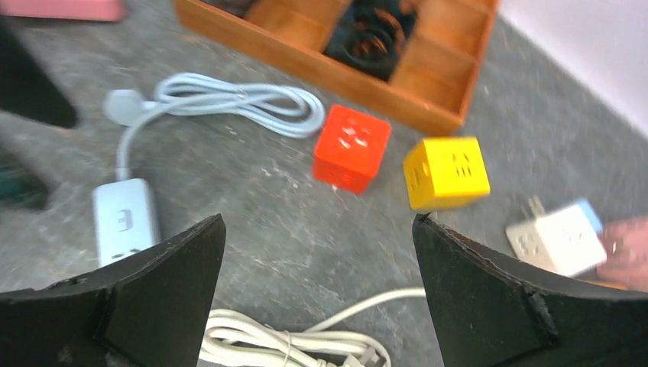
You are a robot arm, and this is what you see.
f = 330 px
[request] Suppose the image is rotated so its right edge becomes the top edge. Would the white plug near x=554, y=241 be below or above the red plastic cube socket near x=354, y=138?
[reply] above
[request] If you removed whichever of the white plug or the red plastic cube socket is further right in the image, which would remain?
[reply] the red plastic cube socket
